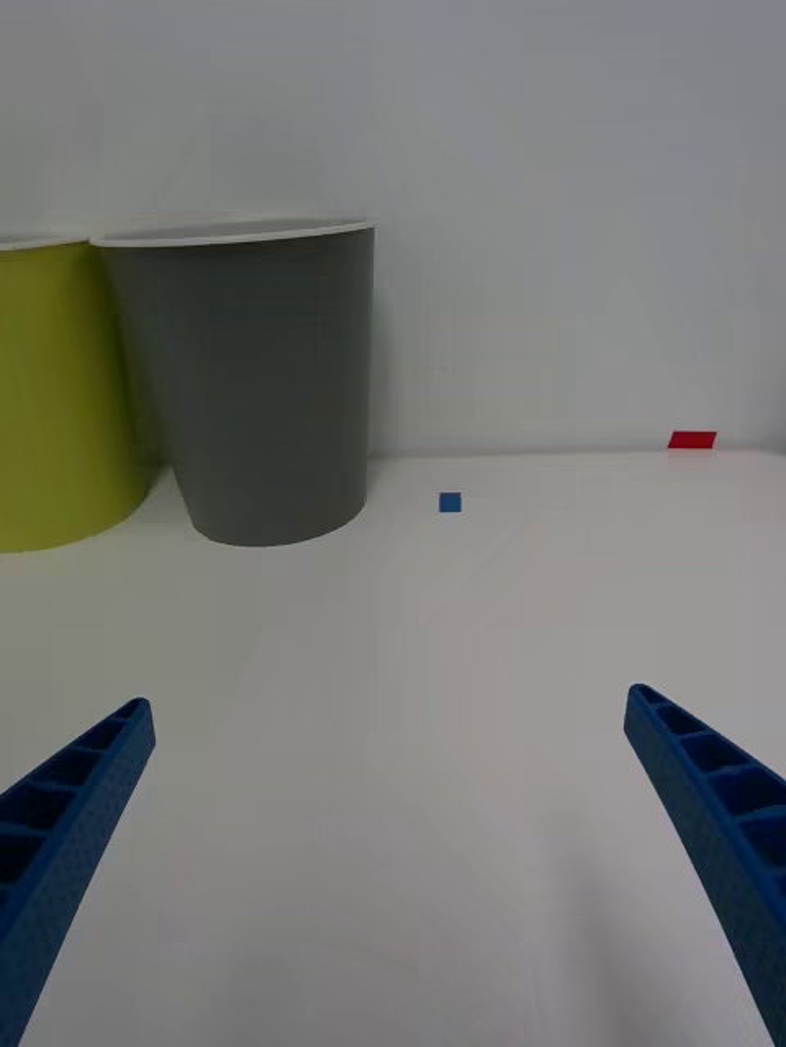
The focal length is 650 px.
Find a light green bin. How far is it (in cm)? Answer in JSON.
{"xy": [56, 391], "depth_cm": 51.4}
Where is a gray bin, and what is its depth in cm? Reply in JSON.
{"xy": [271, 391], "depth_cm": 46.2}
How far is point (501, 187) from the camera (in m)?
0.537
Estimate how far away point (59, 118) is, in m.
0.558
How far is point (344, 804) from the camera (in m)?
0.307
